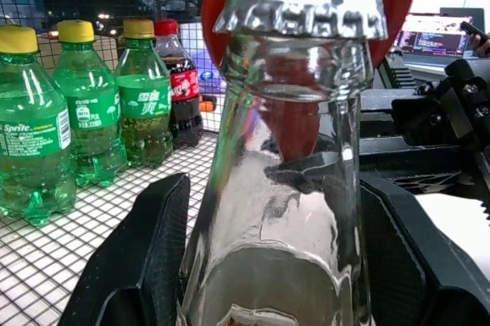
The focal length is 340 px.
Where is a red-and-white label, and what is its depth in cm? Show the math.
Pixel: (186, 80)
Edge pixels: (183, 72), (185, 99)
Apparent size = sqrt((185 - 183)^2 + (99 - 72)^2) = 27 px
Real size ≈ 3.3 cm
Distance = focal length * real size / apparent size = 340 * 3.3 / 27 = 41.6 cm
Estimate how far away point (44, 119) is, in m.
0.257
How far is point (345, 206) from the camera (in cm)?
7.2
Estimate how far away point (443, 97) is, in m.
0.125
